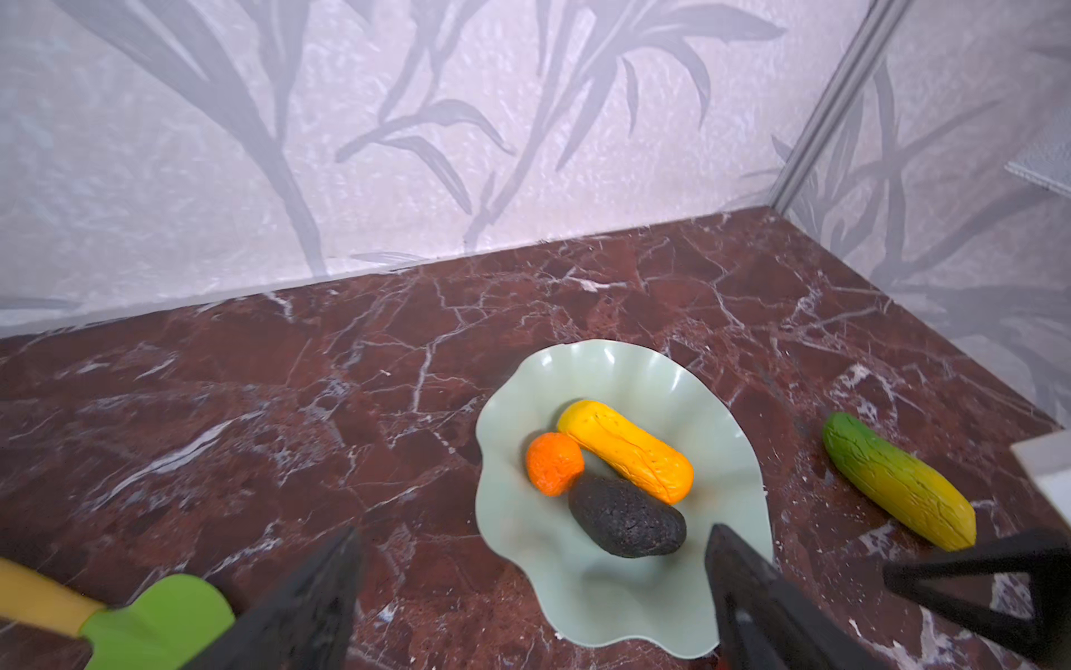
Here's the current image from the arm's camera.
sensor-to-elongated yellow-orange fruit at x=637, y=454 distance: 12.5 inches
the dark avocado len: 3.4 inches
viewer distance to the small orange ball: 12.0 inches
